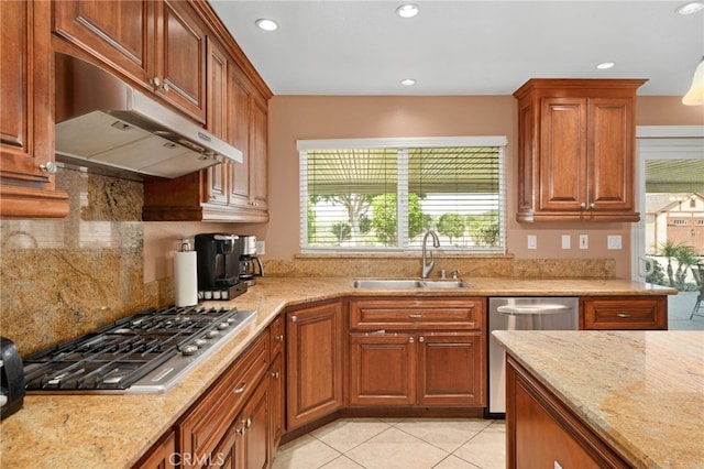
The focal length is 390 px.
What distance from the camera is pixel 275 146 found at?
337 centimetres

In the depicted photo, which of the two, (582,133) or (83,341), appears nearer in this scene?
(83,341)

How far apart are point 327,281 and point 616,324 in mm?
2085

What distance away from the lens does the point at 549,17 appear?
2115 mm

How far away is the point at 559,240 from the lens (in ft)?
10.9

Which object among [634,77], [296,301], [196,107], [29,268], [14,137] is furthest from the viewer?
[634,77]

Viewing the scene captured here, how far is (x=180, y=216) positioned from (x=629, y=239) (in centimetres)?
353

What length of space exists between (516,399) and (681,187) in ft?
10.2

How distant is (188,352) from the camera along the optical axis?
1.32 metres

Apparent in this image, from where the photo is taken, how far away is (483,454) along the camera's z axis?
7.68ft

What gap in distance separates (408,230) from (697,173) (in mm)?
2569

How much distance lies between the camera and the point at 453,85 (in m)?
3.10

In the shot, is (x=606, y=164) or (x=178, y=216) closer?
(x=178, y=216)

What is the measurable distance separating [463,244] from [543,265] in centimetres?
70

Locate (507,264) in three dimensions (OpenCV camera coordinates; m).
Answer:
(1.34, 0.26, 3.33)

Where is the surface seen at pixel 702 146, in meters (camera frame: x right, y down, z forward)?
(3.05, -0.76, 3.36)

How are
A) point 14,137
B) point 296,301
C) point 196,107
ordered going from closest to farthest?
point 14,137, point 196,107, point 296,301

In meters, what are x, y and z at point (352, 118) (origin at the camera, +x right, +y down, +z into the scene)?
(0.00, -1.01, 3.35)

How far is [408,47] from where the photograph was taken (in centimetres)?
245

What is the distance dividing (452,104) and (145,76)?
8.35 feet

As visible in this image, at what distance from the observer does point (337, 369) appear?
2.67m

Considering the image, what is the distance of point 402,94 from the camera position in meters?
3.29
